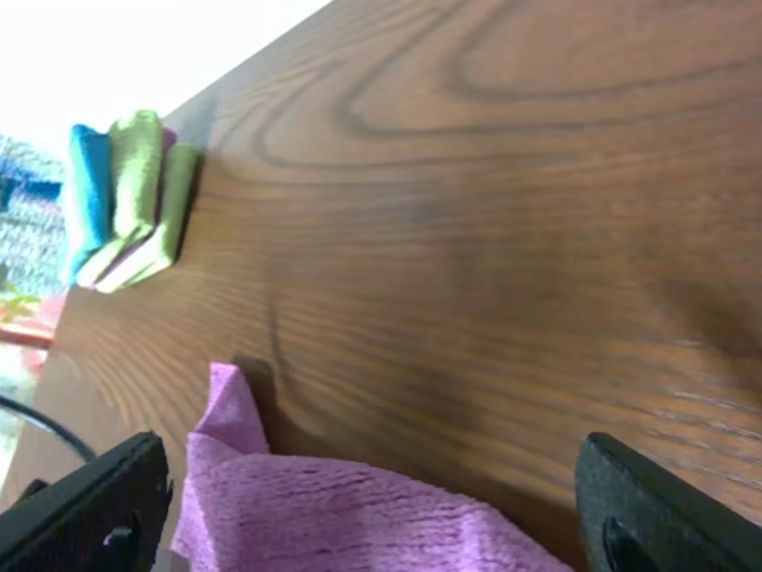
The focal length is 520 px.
> In camera terms, does the TCP go up or down to point at the purple cloth located at (x=283, y=514)?
down
> Determine if the end effector, advanced 0.09 m along its pointing direction, would still be short of the purple cloth located at (x=283, y=514). Return a boolean.
False
> Lateral offset direction of the purple cloth located at (x=283, y=514) relative to the TCP: left or right?
left
